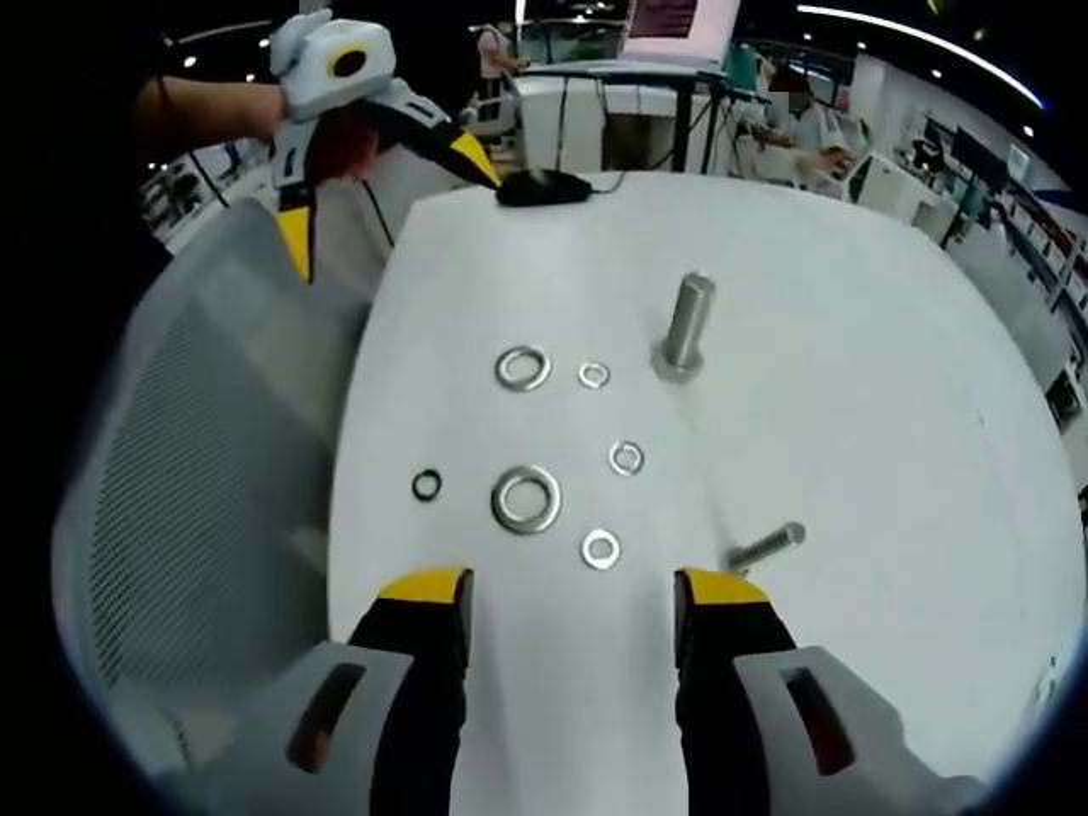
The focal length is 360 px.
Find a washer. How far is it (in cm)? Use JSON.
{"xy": [519, 475], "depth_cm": 18.4}
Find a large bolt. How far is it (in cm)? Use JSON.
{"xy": [677, 357], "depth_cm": 20.2}
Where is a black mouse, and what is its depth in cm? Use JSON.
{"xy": [527, 187], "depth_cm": 34.4}
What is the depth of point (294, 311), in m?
0.206
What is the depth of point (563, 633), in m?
0.140
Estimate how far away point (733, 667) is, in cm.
5.5
